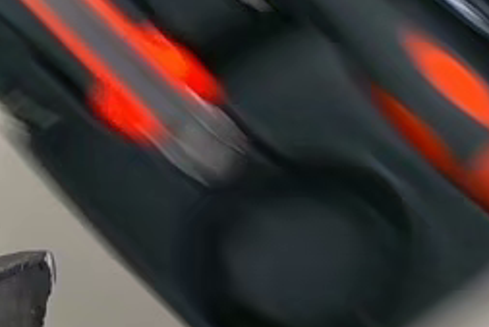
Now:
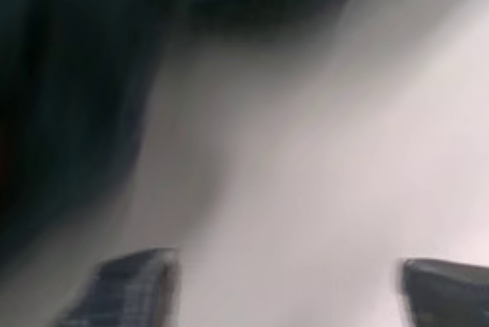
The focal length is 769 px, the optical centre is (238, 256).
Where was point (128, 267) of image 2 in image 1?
on the gripper
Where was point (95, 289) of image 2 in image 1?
on the gripper
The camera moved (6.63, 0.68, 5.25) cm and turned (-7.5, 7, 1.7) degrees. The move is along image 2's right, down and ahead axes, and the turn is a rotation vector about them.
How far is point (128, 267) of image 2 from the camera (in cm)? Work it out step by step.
Same point in image 1: it moves with the camera, so can't triangulate
Depth by eye ≈ 9.7 cm
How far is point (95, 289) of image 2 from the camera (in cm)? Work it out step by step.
Same point in image 1: it moves with the camera, so can't triangulate
Depth by eye ≈ 8.6 cm
